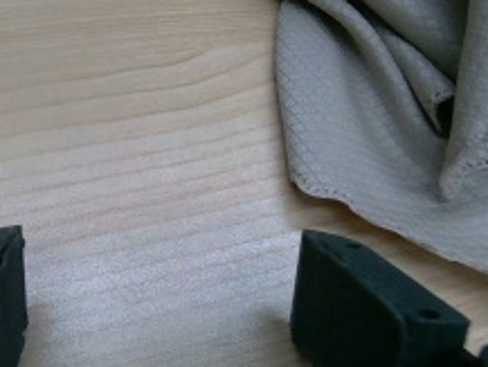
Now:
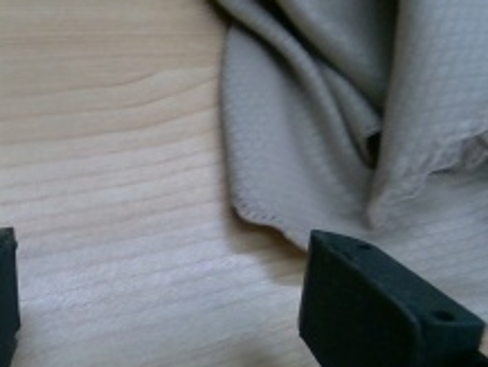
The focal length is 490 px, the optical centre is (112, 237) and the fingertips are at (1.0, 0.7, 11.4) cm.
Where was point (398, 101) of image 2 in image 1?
[474, 60]
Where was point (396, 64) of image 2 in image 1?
[471, 21]
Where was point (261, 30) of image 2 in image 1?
[317, 0]
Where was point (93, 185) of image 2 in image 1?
[147, 165]
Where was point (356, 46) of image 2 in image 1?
[422, 8]
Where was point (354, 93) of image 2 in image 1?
[421, 58]
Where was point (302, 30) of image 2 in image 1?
out of view
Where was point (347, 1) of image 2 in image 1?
out of view
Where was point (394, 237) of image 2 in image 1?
[470, 209]
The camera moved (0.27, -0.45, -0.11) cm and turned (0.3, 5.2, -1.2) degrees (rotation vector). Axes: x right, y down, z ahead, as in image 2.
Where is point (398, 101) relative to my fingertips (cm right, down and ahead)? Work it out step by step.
In image 1: (474, 60)
Lens distortion: small
With the camera's turn undone = (474, 60) rotated by (-0.3, -5.2, 1.2) degrees = (412, 80)
Shift in y = 80 - 101 = -21 px
Pixels from centre = 80 - 237 = -157 px
Depth = (focal length * move down - pixels from centre * move ahead) / shift = (490 * (-0.45) - (-157) * (-0.11)) / (-21) = (-220.5 - 17.27) / (-21) = -237.77 / (-21) = 11.3 cm
Right of the camera = (x - centre x) * depth / focal length = (398 - 112) * 11.3 / 490 = 6.6 cm
Down from the camera = (y - centre y) * depth / focal length = (101 - 237) * 11.3 / 490 = -3.1 cm
From the fingertips = (right, down, depth) - fingertips = (6.6, -3.1, 11.3) - (1.0, 0.7, 11.4) = (5.6, -3.8, -0.1) cm
Between the fingers? no
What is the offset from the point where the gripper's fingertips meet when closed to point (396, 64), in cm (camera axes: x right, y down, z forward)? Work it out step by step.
In image 1: (471, 21)
Lens distortion: small
With the camera's turn undone = (471, 21) rotated by (-0.3, -5.2, 1.2) degrees = (410, 43)
Shift in y = 43 - 64 = -21 px
Pixels from centre = 43 - 237 = -194 px
Depth = (focal length * move down - pixels from centre * move ahead) / shift = (490 * (-0.45) - (-194) * (-0.11)) / (-21) = (-220.5 - 21.34) / (-21) = -241.84 / (-21) = 11.5 cm
Right of the camera = (x - centre x) * depth / focal length = (396 - 112) * 11.5 / 490 = 6.7 cm
Down from the camera = (y - centre y) * depth / focal length = (64 - 237) * 11.5 / 490 = -4.1 cm
From the fingertips = (right, down, depth) - fingertips = (6.7, -4.1, 11.5) - (1.0, 0.7, 11.4) = (5.7, -4.8, 0.1) cm
Between the fingers? no
